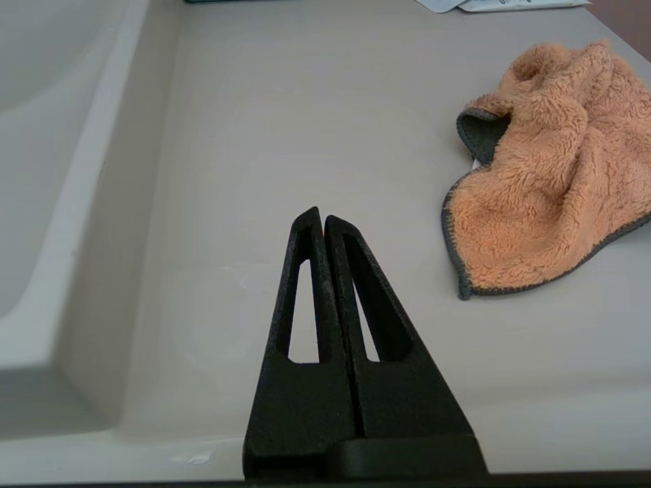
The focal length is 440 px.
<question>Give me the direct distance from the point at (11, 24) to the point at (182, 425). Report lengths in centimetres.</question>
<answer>32.9 cm</answer>
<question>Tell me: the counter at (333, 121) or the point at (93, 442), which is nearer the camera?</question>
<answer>the point at (93, 442)</answer>
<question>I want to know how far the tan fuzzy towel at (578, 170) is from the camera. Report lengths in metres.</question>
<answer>0.235 m</answer>
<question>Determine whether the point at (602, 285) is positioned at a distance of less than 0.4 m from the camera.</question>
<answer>yes</answer>
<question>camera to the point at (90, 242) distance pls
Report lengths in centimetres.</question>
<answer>17.1 cm</answer>
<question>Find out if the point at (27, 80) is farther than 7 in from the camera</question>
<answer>yes</answer>
